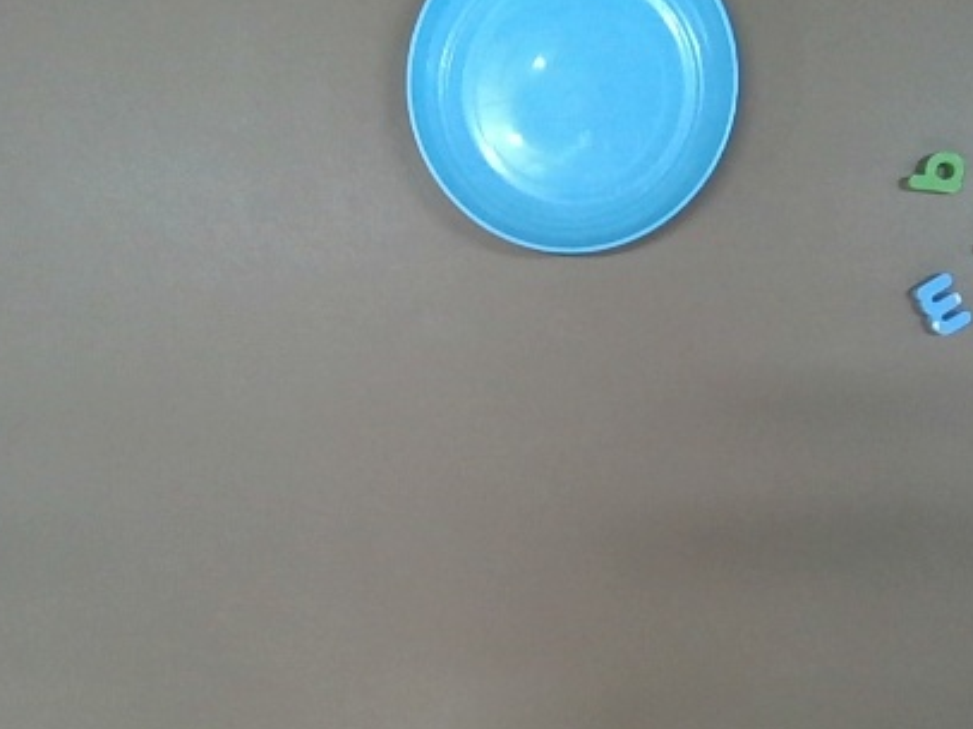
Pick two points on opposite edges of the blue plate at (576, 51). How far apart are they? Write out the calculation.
Actual size ≈ 19.8 cm
Edge pixels: (408, 80), (736, 80)
Size in pixels = 736 - 408 = 328 px
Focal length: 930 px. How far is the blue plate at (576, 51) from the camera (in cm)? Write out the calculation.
Distance from the camera = focal length * actual size / size in pixels = 930 * 19.8 / 328 = 56.1 cm
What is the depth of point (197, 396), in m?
0.622
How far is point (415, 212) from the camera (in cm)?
59.6
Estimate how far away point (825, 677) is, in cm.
64.4
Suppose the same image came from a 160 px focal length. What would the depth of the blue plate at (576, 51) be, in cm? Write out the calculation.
Distance from the camera = focal length * actual size / size in pixels = 160 * 19.8 / 328 = 9.7 cm
